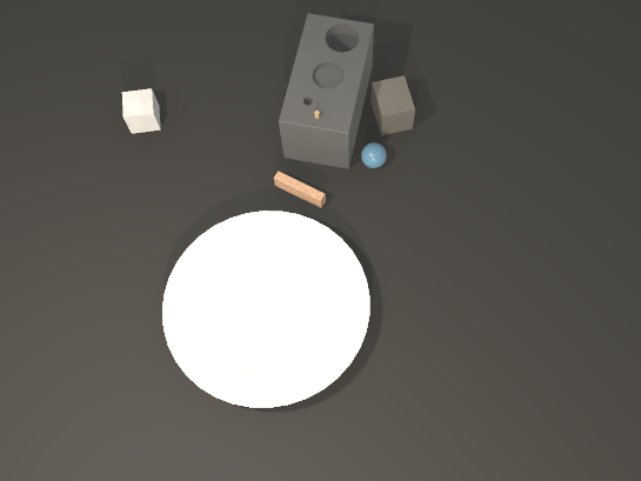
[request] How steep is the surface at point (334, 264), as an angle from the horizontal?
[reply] about 25°
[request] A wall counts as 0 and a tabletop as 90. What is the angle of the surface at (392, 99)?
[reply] about 90°
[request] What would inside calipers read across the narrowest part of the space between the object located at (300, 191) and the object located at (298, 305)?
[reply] about 24 mm
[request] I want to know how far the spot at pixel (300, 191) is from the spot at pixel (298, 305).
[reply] about 122 mm
